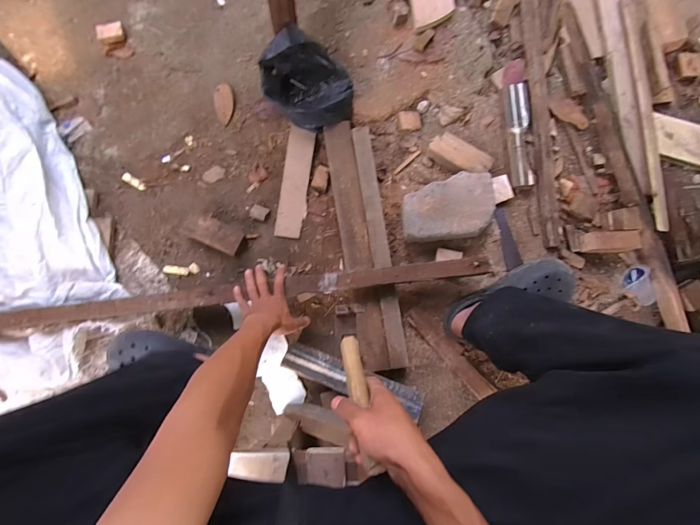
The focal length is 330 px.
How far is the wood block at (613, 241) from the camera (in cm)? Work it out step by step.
Edges: (579, 242), (641, 241)
Actual span ~ 13.7 cm
Span in the image = sqrt((641 - 579)**2 + (242 - 241)**2) = 62 px
Depth = focal length * actual span / span in the image = 330 * 13.7 / 62 = 72.9 cm
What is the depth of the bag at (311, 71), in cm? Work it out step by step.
Edges: (262, 51), (350, 120)
Actual span ~ 24.5 cm
Span in the image = sqrt((350 - 262)**2 + (120 - 51)**2) = 112 px
Depth = focal length * actual span / span in the image = 330 * 24.5 / 112 = 72.2 cm
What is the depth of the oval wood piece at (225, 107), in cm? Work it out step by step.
Edges: (220, 83), (226, 126)
Actual span ~ 10.1 cm
Span in the image = sqrt((226 - 220)**2 + (126 - 83)**2) = 43 px
Depth = focal length * actual span / span in the image = 330 * 10.1 / 43 = 77.5 cm
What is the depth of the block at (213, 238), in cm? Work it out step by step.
Edges: (185, 221), (241, 245)
Actual span ~ 13.7 cm
Span in the image = sqrt((241 - 185)**2 + (245 - 221)**2) = 61 px
Depth = focal length * actual span / span in the image = 330 * 13.7 / 61 = 74.1 cm
